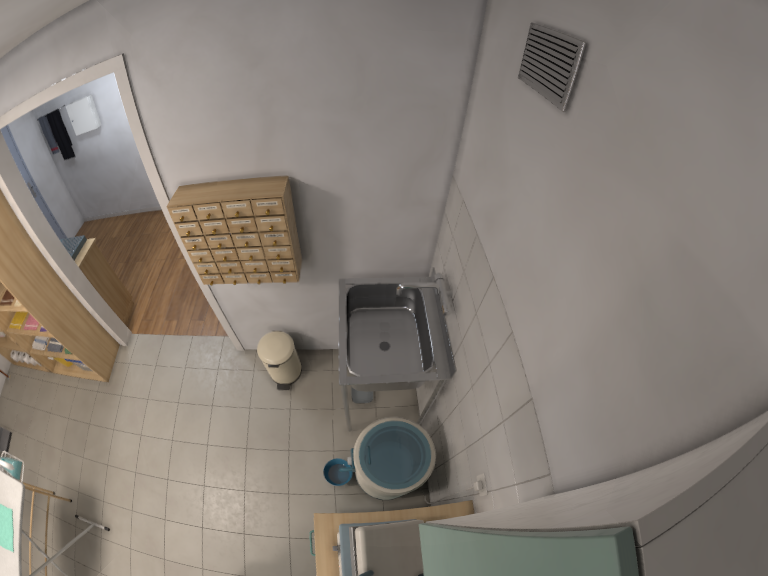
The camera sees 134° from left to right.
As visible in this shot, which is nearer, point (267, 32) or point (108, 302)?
point (267, 32)

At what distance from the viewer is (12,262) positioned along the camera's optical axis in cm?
107.1

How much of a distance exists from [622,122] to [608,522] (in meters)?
0.56

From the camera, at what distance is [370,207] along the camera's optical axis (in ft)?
4.78

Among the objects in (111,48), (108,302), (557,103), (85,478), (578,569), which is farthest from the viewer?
(108,302)

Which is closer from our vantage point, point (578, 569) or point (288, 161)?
point (578, 569)

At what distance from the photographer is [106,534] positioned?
1272mm

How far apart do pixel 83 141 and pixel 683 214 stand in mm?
4769

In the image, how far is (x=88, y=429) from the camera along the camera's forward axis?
68.50 inches

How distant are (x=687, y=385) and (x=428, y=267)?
1539 millimetres

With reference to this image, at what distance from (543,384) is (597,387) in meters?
0.20

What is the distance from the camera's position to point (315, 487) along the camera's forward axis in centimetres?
180.2

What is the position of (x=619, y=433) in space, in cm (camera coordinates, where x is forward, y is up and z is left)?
(42.4, -24.9, -40.3)

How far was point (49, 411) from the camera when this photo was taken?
1719 millimetres

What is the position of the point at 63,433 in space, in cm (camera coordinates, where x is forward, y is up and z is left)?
(164.7, -124.2, 273.5)

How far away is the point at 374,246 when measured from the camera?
1651 millimetres

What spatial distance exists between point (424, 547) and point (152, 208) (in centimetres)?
445.2

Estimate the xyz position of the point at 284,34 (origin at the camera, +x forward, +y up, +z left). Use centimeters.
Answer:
(82.8, 83.8, 32.9)

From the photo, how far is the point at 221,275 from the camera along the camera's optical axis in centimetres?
151.1

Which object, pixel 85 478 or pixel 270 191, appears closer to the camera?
pixel 270 191

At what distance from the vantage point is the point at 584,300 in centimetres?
55.2

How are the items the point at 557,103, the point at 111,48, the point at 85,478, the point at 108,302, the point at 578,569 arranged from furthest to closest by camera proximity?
the point at 108,302 → the point at 85,478 → the point at 111,48 → the point at 557,103 → the point at 578,569

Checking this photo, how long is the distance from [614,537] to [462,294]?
120.9 centimetres
